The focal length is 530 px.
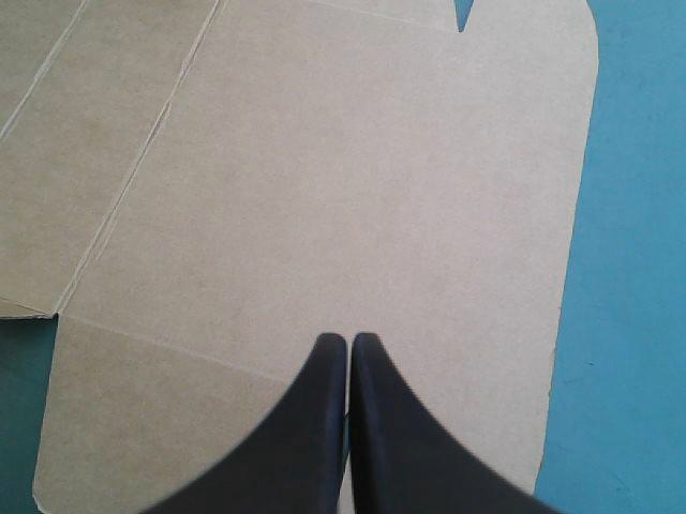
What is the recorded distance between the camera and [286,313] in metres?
0.311

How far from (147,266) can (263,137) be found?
112 mm

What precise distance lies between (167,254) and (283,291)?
75mm

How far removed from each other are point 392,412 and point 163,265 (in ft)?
0.867

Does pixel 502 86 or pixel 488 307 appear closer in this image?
pixel 488 307

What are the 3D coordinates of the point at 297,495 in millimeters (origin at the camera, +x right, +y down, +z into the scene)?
(-5, 31, 62)

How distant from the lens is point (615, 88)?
37.4cm

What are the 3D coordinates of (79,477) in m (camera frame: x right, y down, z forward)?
(-0.136, 0.127, 0.277)

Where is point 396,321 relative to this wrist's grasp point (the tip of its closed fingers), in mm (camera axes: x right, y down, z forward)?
(30, 20, 188)

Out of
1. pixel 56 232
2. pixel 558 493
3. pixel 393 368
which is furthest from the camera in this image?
pixel 56 232

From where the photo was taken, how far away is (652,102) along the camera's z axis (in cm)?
36.9

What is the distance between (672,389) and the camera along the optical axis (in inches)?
11.67

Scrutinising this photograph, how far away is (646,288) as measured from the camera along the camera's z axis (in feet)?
1.044

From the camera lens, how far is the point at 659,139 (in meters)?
0.357

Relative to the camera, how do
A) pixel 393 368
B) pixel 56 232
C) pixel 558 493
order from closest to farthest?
1. pixel 393 368
2. pixel 558 493
3. pixel 56 232

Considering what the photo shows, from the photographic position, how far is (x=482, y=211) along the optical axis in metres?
0.338

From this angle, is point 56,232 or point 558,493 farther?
point 56,232

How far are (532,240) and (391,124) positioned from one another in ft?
0.392

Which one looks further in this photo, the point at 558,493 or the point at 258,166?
the point at 258,166

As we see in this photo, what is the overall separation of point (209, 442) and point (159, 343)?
0.063 m

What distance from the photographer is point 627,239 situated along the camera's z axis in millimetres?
330

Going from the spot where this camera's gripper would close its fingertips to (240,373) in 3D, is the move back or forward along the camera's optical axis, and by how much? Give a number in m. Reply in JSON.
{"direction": "forward", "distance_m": 0.176}

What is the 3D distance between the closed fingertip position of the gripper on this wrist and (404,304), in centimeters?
19.5

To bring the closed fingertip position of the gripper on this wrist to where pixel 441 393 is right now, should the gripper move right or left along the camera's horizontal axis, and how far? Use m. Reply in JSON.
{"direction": "right", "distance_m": 0.054}

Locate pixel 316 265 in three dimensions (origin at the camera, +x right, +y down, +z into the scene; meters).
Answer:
(-0.015, 0.020, 0.323)

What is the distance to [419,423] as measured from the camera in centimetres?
8.3

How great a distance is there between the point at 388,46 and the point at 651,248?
0.728 feet
